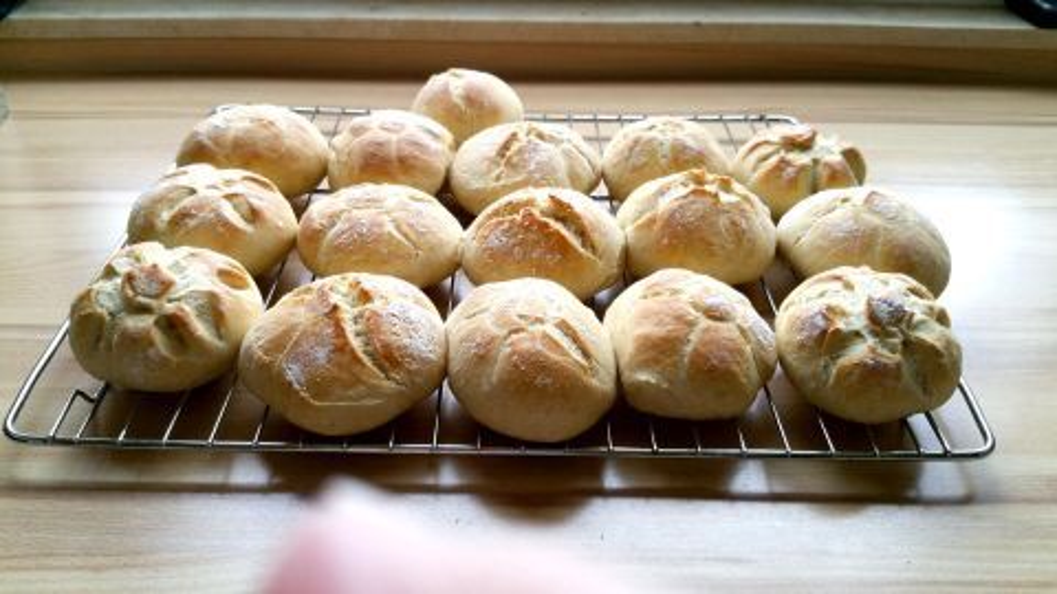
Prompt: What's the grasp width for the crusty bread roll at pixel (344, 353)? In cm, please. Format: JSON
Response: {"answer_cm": 9.2}

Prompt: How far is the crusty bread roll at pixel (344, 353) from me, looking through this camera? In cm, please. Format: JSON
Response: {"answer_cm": 54.2}

